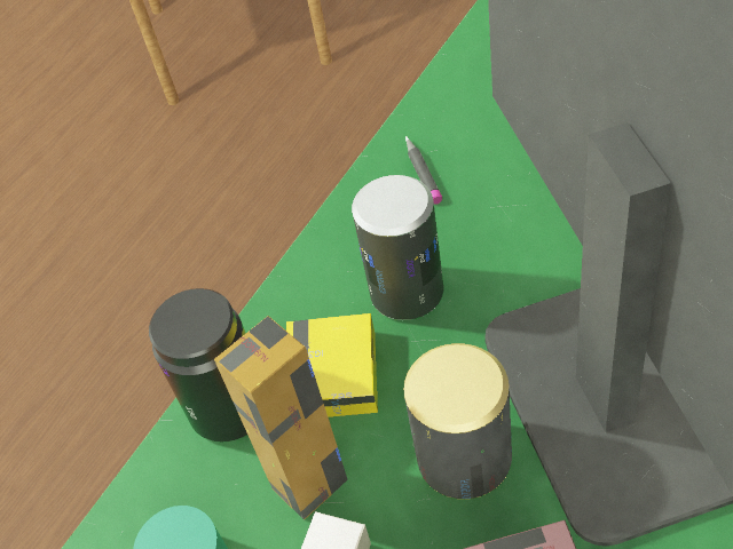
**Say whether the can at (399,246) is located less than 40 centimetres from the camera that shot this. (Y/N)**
N

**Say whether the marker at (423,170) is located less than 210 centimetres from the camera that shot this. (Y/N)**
Y

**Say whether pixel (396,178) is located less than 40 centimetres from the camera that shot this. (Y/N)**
N

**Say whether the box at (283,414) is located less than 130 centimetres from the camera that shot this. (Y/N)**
Y

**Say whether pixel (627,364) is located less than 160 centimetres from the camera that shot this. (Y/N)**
Y

